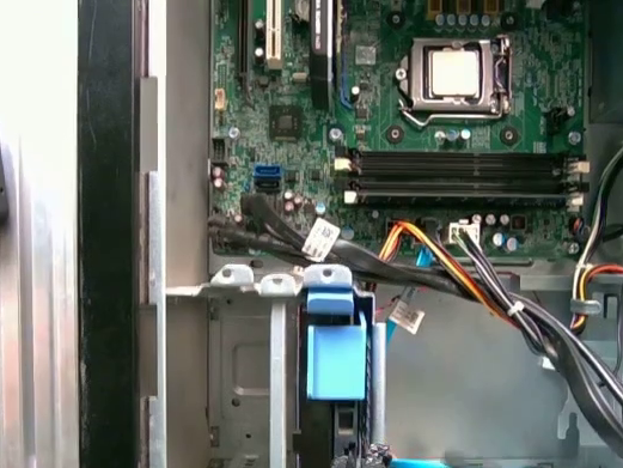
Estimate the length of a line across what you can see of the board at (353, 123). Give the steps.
Real span ≈ 24.3 cm
Endpoints: (213, 123), (584, 123)
Span in the image = 584 − 213 = 371 px
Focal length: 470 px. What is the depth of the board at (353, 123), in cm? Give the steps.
Distance = focal length × real span ÷ span in the image = 470 × 24.3 ÷ 371 = 30.8 cm
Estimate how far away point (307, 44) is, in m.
0.305
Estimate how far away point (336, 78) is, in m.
0.270
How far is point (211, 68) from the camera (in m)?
0.306
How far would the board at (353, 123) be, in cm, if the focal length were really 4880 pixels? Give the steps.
Distance = focal length × real span ÷ span in the image = 4880 × 24.3 ÷ 371 = 319.6 cm
